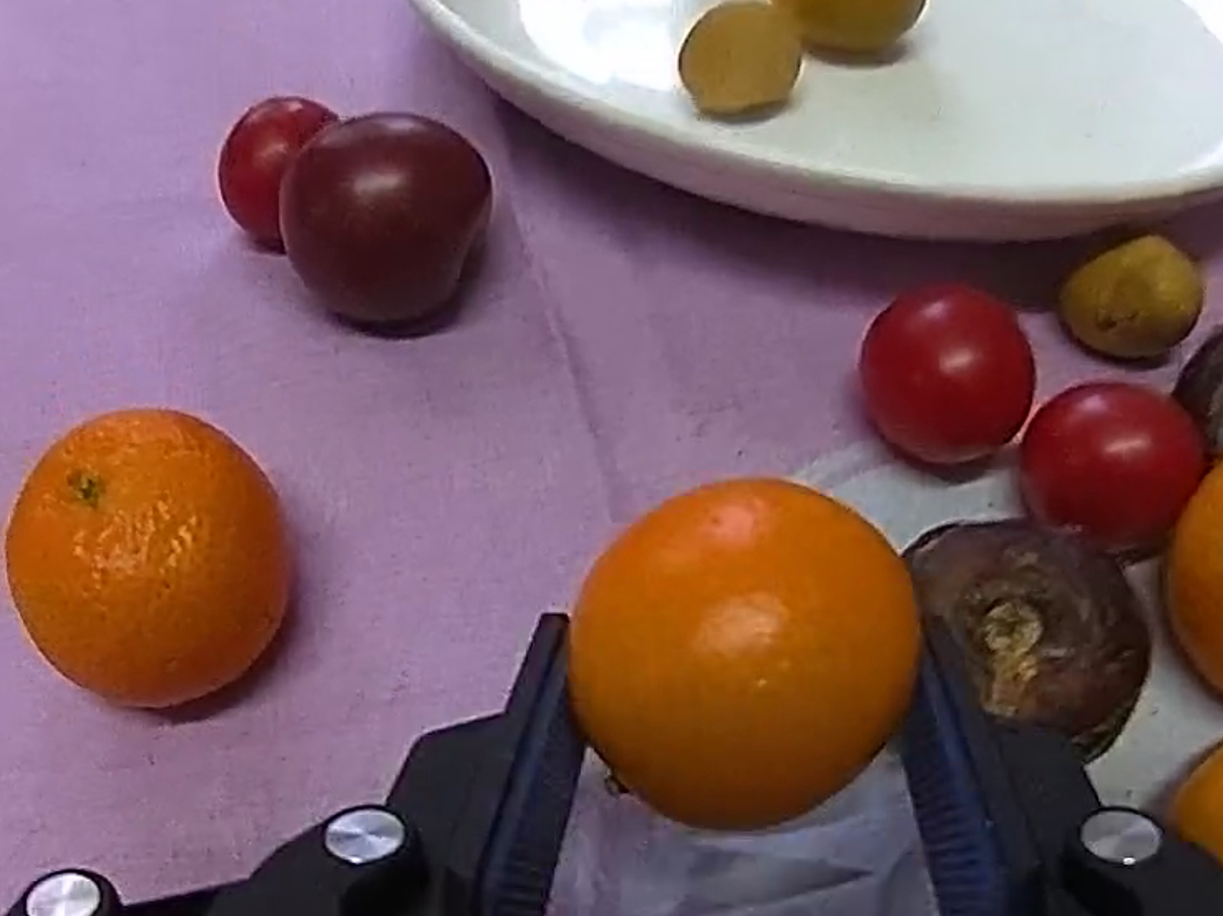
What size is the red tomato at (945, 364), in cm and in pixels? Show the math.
Actual span ≈ 3.0 cm
Edge pixels: (928, 287), (967, 462)
Span in pixels = sqrt((967 - 928)^2 + (462 - 287)^2) = 179 px
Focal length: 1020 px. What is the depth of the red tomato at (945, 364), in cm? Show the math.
Depth = focal length * actual span / span in pixels = 1020 * 3.0 / 179 = 17.1 cm
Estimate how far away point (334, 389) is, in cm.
18.0
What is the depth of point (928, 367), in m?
0.163
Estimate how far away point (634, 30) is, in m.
0.255
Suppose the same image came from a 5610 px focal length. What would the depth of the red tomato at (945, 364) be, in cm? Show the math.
Depth = focal length * actual span / span in pixels = 5610 * 3.0 / 179 = 94.0 cm
